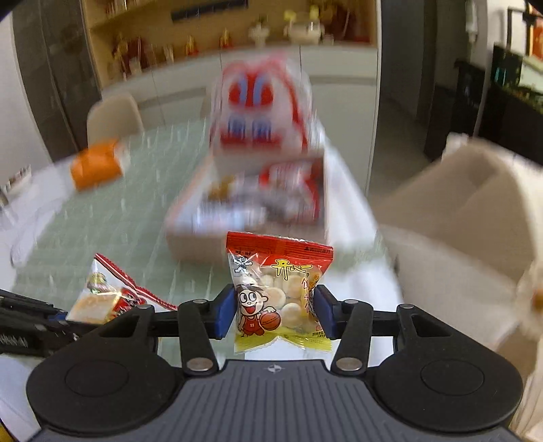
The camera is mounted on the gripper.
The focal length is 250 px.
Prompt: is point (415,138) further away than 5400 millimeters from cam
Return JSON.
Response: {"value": false}

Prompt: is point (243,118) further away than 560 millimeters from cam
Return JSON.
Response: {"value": false}

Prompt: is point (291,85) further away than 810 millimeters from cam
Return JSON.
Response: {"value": false}

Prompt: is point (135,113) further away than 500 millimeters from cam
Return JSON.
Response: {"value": true}

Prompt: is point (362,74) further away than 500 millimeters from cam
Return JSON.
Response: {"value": true}

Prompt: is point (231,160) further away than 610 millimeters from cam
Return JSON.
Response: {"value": false}

